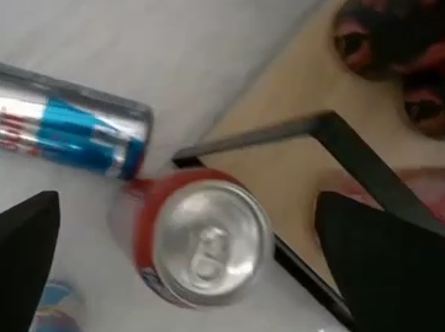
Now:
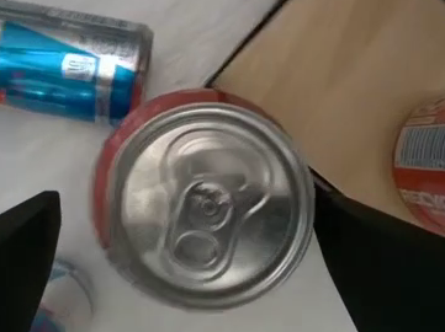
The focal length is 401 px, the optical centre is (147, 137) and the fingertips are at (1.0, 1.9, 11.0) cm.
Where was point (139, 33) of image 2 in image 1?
[147, 113]
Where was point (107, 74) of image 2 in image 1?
[124, 143]
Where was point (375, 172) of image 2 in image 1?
[300, 224]
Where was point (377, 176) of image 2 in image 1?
[302, 229]
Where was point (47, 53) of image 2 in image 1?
[81, 123]
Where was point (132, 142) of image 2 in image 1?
[171, 206]
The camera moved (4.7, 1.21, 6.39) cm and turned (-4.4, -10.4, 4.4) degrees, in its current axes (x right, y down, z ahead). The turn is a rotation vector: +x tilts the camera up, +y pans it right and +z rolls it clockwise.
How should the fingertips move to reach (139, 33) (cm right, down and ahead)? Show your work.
Same point in image 1: (147, 113)
Lens distortion: small
With the camera's turn undone = (147, 113) rotated by (4.4, 10.4, -4.4) degrees = (218, 78)
Disparity in x = 218 - 139 = 79 px
Pixels from centre = 218 - 147 = 71 px
Depth = (focal length · move right - pixels from centre · move ahead) / disparity = (401 · 4.7 - 71 · 6.39) / 79 = (1884.7 - 453.69) / 79 = 1431.01 / 79 = 18.1 cm
Right of the camera = (x - centre x) · depth / focal length = (139 - 147) · 18.1 / 401 = -0.4 cm
Down from the camera = (y - centre y) · depth / focal length = (33 - 137) · 18.1 / 401 = -4.7 cm
From the fingertips = (right, down, depth) - fingertips = (-0.4, -4.7, 18.1) - (1.0, 1.9, 11.0) = (-1.4, -6.6, 7.1) cm
Between the fingers? no
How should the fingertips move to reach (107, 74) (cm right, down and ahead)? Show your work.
Same point in image 1: (124, 143)
Lens distortion: small
With the camera's turn undone = (124, 143) rotated by (4.4, 10.4, -4.4) degrees = (196, 111)
Disparity in x = 196 - 107 = 89 px
Pixels from centre = 196 - 147 = 49 px
Depth = (focal length · move right - pixels from centre · move ahead) / disparity = (401 · 4.7 - 49 · 6.39) / 89 = (1884.7 - 313.11) / 89 = 1571.59 / 89 = 17.7 cm
Right of the camera = (x - centre x) · depth / focal length = (107 - 147) · 17.7 / 401 = -1.8 cm
Down from the camera = (y - centre y) · depth / focal length = (74 - 137) · 17.7 / 401 = -2.8 cm
From the fingertips = (right, down, depth) - fingertips = (-1.8, -2.8, 17.7) - (1.0, 1.9, 11.0) = (-2.8, -4.7, 6.7) cm
Between the fingers? no
